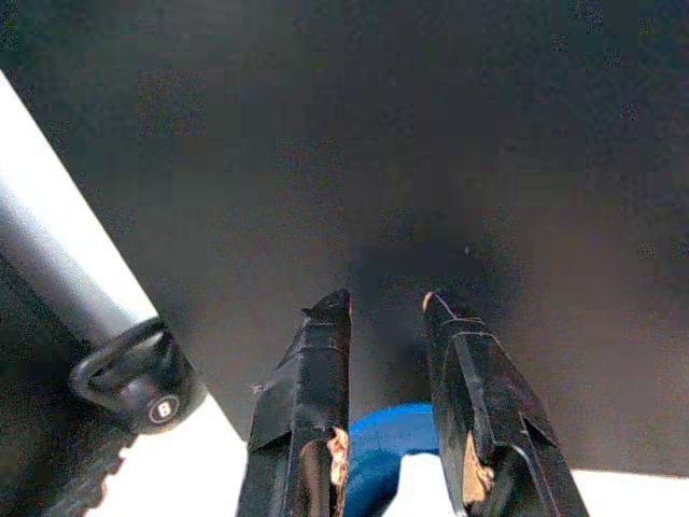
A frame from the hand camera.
Q: What's the depth of the point at (238,289) in this frame? A rough figure will do.
A: 48cm.
Q: How far does the black kettlebell @ (139,383) lie from the point of view of this shot? A rough figure will do.
A: 78cm.
Q: What's the depth to the point at (150,450)? A rough figure will do.
A: 82cm.
Q: I need the actual distance from the point at (402,125) to the black kettlebell @ (139,383), not the on-screen one. A rough figure will do.
A: 69cm.
Q: What distance separates the point at (333,43) from the point at (238,289)? A rough figure will do.
A: 28cm.
Q: please estimate depth for the point at (402,125)
A rough figure will do.
A: 33cm.
Q: Which one is closer up, the point at (410,483) or the point at (115,108)?
A: The point at (115,108).
Q: Which is farther away in this picture, the point at (333,43) or the point at (168,402)?
A: The point at (168,402).
